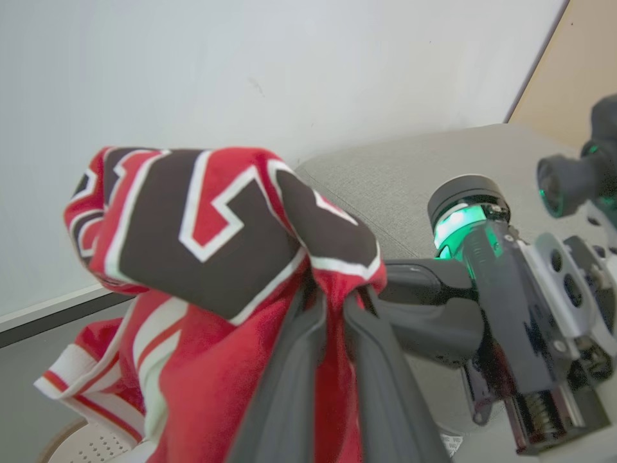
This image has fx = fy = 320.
- Checking: how far is the basket at (85,445) from my camera right now?
A) 378mm
B) 132mm
C) 224mm
D) 640mm
- A
- Checking: how far is the spot at (494,46) from my camera right now?
A) 1093mm
B) 1996mm
C) 599mm
D) 3643mm
- A
- Checking: how far is the spot at (457,76) from my camera right now?
A) 4863mm
B) 2256mm
C) 1046mm
D) 10483mm
- C
